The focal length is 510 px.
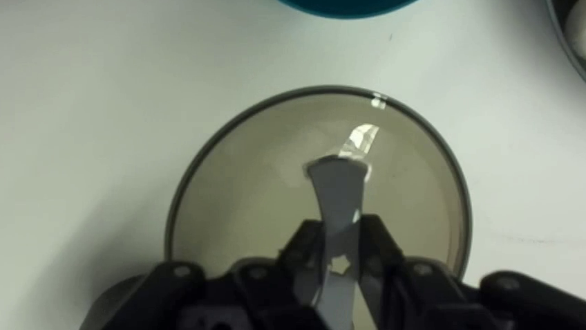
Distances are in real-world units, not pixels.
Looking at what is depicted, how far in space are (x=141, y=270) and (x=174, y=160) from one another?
84mm

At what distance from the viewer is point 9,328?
0.339 m

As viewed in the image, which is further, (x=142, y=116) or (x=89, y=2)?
(x=142, y=116)

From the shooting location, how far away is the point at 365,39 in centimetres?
28.9

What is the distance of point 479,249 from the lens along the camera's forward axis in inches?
13.67

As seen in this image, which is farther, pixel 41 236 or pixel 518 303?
pixel 41 236

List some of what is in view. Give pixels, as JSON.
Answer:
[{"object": "lid", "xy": [251, 189]}]

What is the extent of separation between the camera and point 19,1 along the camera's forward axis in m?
0.262

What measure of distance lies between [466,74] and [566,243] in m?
0.140

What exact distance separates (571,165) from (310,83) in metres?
0.169

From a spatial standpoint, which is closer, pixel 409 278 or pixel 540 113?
pixel 409 278

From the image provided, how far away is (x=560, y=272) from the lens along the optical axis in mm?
360

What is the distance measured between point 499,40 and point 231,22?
0.148 m

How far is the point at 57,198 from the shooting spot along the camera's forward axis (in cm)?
30.5

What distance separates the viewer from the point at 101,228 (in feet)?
1.036

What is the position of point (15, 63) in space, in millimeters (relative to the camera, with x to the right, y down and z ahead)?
(-156, -57, 273)

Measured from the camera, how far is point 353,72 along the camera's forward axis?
0.969 ft

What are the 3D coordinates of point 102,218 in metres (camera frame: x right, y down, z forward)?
(-0.122, 0.035, 0.313)
